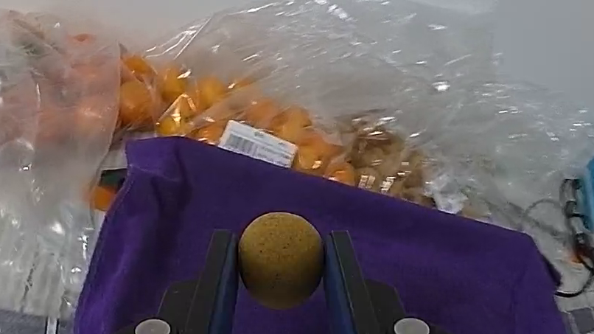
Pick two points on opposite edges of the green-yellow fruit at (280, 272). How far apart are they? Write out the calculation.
Physical size ~ 2.6 cm
Opposite edges: (280, 212), (280, 308)
Size in pixels = 308 - 212 = 96 px
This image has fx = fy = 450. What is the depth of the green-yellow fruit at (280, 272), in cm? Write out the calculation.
Distance = focal length * physical size / size in pixels = 450 * 2.6 / 96 = 12.2 cm
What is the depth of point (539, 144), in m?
0.421
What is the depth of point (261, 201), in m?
0.322
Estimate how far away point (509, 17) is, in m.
0.414
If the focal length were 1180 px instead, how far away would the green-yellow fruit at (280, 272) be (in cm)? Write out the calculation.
Distance = focal length * physical size / size in pixels = 1180 * 2.6 / 96 = 32.0 cm
